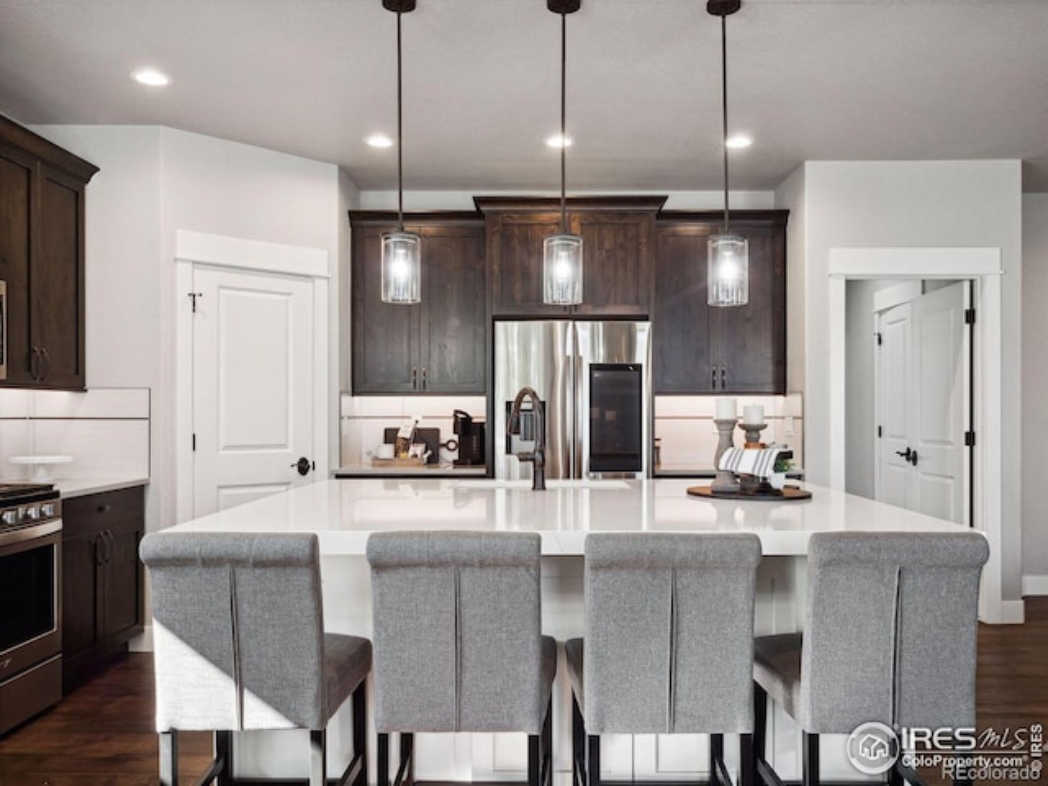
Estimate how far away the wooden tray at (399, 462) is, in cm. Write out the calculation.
Endpoints: (371, 462), (427, 463)
Real size ≈ 34.1 cm
Size in pixels = sqrt((427 - 371)^2 + (463 - 462)^2) = 56 px
Focal length ≈ 780 px
Depth = focal length * real size / size in pixels = 780 * 34.1 / 56 = 475.0 cm
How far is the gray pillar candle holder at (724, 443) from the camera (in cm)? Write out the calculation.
Endpoints: (724, 418), (724, 494)
Real size ≈ 26.8 cm
Size in pixels = 494 - 418 = 76 px
Depth = focal length * real size / size in pixels = 780 * 26.8 / 76 = 275.1 cm
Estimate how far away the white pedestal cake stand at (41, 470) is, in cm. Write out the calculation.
Endpoints: (10, 460), (73, 460)
Real size ≈ 28.8 cm
Size in pixels = 73 - 10 = 63 px
Depth = focal length * real size / size in pixels = 780 * 28.8 / 63 = 356.6 cm
